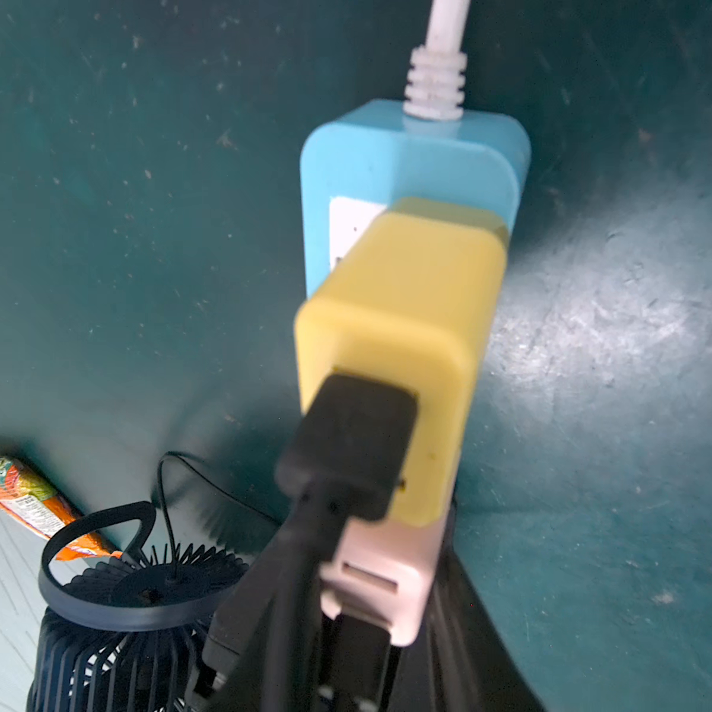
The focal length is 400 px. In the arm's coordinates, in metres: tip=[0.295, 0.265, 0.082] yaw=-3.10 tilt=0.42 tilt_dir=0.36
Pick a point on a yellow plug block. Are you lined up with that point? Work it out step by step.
Yellow plug block: pixel (395, 322)
Spot straight below the gripper: (365, 576)
Error right in the image ≈ 0.003 m
Error up in the image ≈ 0.063 m
Image right, in the arm's axes = (cos(yaw), sin(yaw)) = (cos(-3.10), sin(-3.10)) = (-0.999, -0.042)
Image up, in the arm's axes = (-sin(yaw), cos(yaw)) = (0.042, -0.999)
Move = error right × image right + error up × image up = 0.003 × (-0.999, -0.042) + 0.063 × (0.042, -0.999) = (0.000, -0.063) m
New position = tip + move = (0.295, 0.265) + (0.000, -0.063) = (0.295, 0.202) m
Length of the move = √(0.000² + (-0.063)²) = 0.063 m
Lined up (within 0.02 m)? 0.063 ≥ 0.02, so no
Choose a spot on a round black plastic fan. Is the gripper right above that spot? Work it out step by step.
Round black plastic fan: pixel (126, 621)
Spot straight below the gripper: (365, 576)
Error right in the image ≈ -0.139 m
Error up in the image ≈ -0.140 m
Image right, in the arm's axes = (cos(yaw), sin(yaw)) = (cos(-3.10), sin(-3.10)) = (-0.999, -0.042)
Image up, in the arm's axes = (-sin(yaw), cos(yaw)) = (0.042, -0.999)
Move = error right × image right + error up × image up = -0.139 × (-0.999, -0.042) + (-0.140) × (0.042, -0.999) = (0.133, 0.146) m
New position = tip + move = (0.295, 0.265) + (0.133, 0.146) = (0.428, 0.411) m
Length of the move = √(0.133² + 0.146²) = 0.197 m
Lined up (within 0.02 m)? 0.197 ≥ 0.02, so no
